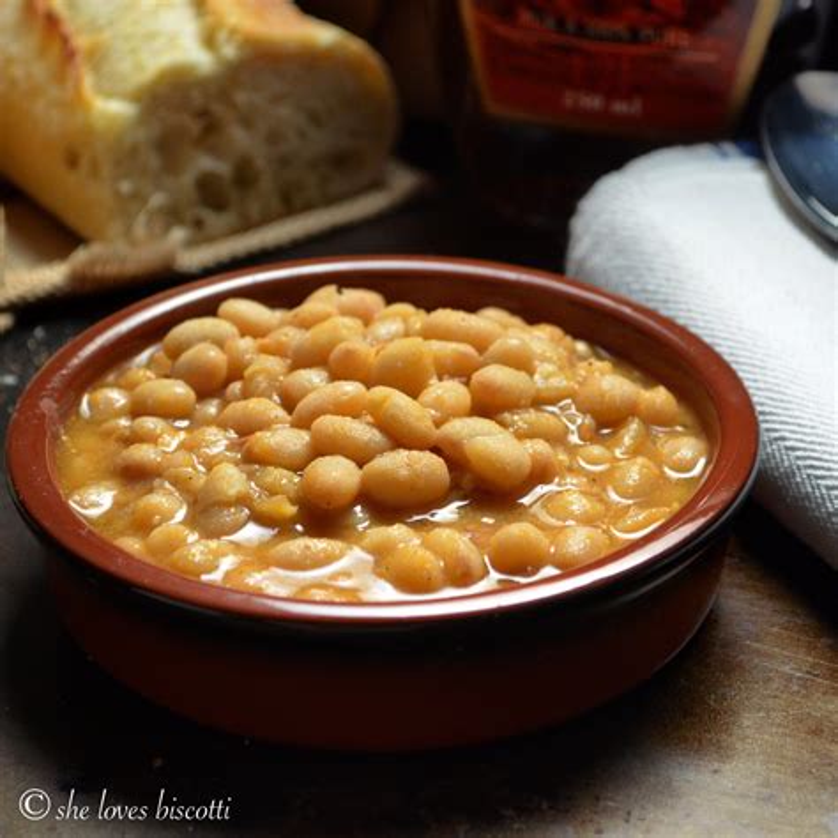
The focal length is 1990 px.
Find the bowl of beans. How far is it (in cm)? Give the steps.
Position in the image: (384, 495)
Edge pixels: (18, 501), (745, 490)
Size in the image = √((745 - 18)² + (501 - 490)²) = 727 px
Physical size ≈ 11.9 cm
Distance from the camera = focal length · physical size / size in the image = 1990 · 11.9 / 727 = 32.6 cm
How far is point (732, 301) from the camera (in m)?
0.390
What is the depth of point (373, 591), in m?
0.310
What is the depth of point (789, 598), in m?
0.355
